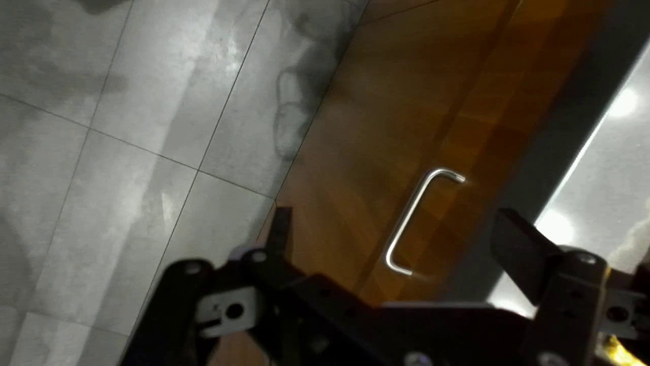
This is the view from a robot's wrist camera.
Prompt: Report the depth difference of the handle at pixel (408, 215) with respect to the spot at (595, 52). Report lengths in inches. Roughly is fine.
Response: The handle at pixel (408, 215) is farther by 3 in.

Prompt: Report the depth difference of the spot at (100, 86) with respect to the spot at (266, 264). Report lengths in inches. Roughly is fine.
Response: The spot at (100, 86) is farther by 34 in.

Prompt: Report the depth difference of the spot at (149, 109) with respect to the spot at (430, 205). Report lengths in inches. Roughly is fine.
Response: The spot at (149, 109) is farther by 26 in.

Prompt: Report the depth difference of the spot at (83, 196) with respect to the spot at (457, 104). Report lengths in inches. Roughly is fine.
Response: The spot at (83, 196) is farther by 27 in.

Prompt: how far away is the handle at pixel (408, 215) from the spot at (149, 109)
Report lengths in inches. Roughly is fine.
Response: I get 36 in.

